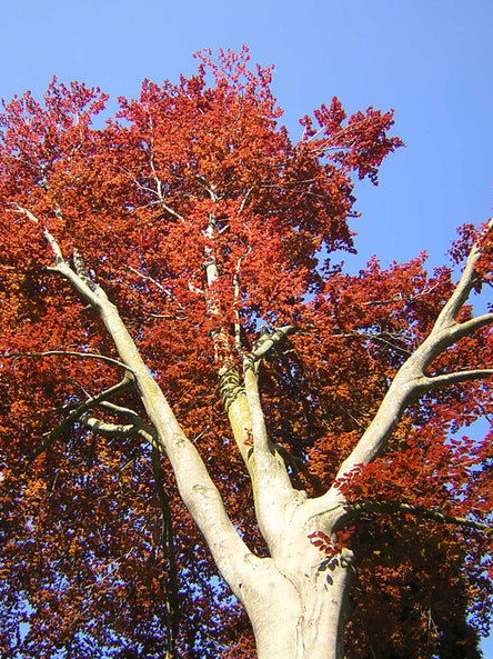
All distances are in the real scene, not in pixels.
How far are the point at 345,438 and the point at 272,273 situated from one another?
2897 millimetres

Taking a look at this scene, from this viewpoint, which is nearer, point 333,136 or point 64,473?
point 64,473

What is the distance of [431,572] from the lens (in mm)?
8483

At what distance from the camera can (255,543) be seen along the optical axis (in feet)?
31.5

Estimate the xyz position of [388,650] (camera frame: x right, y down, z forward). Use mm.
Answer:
(2526, 5729, 9824)

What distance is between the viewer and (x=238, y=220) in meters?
10.7

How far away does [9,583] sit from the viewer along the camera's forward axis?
9980 mm

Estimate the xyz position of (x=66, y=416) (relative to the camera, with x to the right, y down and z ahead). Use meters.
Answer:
(-2.66, 1.28, 8.07)

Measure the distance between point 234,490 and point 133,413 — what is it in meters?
3.36

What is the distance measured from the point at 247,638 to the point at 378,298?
19.9 ft

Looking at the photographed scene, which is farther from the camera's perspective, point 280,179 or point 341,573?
point 280,179

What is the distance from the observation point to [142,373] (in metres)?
7.07

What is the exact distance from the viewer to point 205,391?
10.00 m

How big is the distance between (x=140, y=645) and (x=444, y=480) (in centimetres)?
748

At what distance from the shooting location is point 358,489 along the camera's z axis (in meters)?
4.93

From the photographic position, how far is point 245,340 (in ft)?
37.5

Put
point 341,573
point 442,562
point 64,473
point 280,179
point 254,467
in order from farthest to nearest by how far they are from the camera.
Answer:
1. point 280,179
2. point 64,473
3. point 442,562
4. point 254,467
5. point 341,573

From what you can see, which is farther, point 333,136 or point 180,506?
point 333,136

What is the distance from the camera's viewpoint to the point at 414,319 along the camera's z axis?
1001 centimetres

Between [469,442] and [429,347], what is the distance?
1138mm

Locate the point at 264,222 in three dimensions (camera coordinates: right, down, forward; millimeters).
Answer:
(402, -2362, 12431)

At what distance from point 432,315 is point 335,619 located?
6.73 metres

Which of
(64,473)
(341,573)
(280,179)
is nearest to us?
(341,573)
